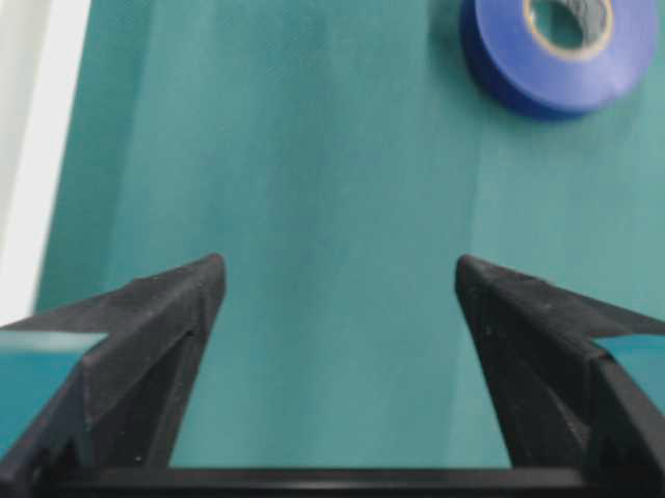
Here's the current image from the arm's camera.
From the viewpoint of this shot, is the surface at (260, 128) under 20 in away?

yes

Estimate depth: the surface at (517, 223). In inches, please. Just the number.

10.2

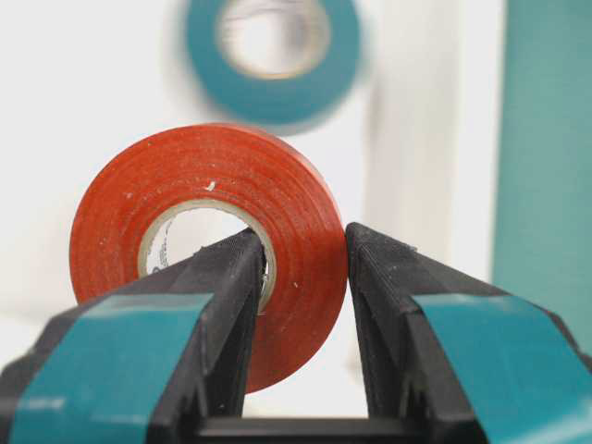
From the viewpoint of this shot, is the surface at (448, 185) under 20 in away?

yes

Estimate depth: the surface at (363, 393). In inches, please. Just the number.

8.7

